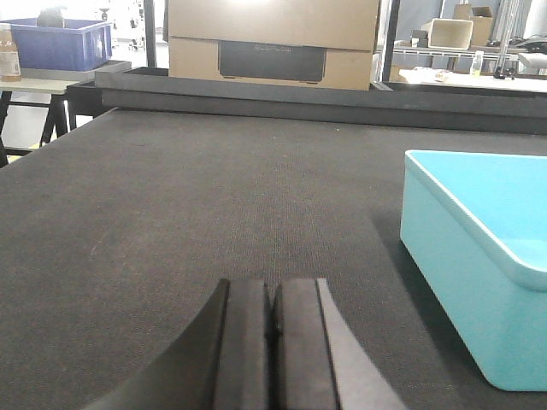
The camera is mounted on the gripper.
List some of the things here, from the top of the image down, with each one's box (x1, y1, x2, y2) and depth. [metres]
cardboard box: [169, 0, 379, 51], 0.931 m
blue plastic crate: [3, 19, 112, 71], 1.508 m
cardboard box: [169, 38, 372, 90], 0.955 m
turquoise plastic bin: [401, 150, 547, 391], 0.301 m

